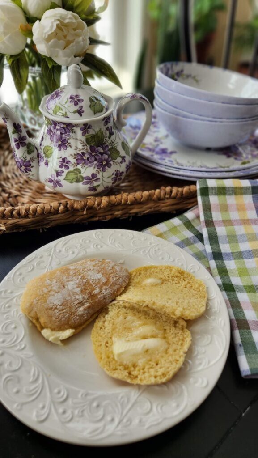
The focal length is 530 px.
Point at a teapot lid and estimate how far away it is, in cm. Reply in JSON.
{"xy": [76, 99], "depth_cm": 65.2}
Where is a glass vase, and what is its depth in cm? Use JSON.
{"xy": [32, 100], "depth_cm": 83.6}
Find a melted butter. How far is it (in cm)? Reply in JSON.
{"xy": [136, 349], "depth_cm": 52.1}
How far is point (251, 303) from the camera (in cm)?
59.9
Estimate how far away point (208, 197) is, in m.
0.710
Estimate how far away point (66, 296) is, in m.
0.562
